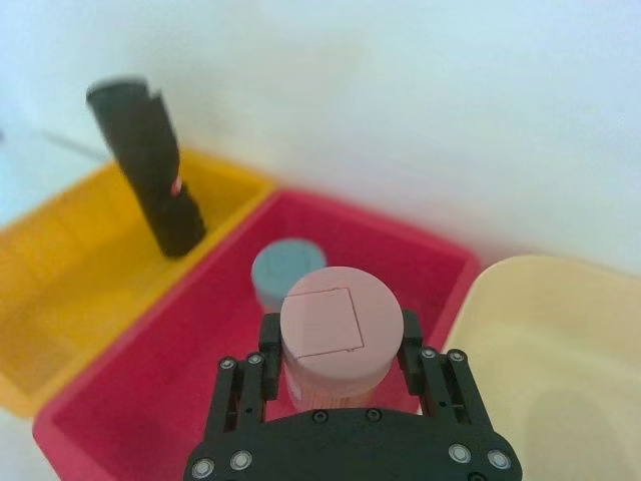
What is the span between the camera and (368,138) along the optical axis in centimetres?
30.1

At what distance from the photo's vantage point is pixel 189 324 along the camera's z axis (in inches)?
10.35

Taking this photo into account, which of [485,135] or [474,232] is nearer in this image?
[485,135]

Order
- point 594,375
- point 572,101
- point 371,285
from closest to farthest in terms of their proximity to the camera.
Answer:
point 371,285 < point 572,101 < point 594,375

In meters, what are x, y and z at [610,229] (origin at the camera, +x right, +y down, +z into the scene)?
(0.181, -0.007, 0.244)

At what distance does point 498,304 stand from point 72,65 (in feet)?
1.622

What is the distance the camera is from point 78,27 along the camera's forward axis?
0.391 m

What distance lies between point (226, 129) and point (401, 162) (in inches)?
6.98

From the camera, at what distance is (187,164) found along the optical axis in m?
0.374

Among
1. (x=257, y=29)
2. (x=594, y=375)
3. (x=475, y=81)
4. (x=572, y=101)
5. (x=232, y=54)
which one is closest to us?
(x=572, y=101)

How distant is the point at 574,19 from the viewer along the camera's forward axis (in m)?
0.188

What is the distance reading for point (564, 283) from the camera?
25.1 centimetres

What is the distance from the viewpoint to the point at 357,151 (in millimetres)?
314

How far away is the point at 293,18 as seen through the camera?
10.56 inches

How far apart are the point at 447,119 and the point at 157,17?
259 mm

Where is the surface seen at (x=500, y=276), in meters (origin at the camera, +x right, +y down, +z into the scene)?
(0.113, 0.022, 0.249)

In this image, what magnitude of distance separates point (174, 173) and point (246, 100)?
9.1 cm

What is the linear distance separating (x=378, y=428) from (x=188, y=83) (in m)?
0.354

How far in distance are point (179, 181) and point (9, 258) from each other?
0.491 ft

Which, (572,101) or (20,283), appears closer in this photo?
(572,101)

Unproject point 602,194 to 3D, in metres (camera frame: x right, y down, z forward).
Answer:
(0.168, -0.028, 0.234)

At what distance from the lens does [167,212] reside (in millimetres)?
326
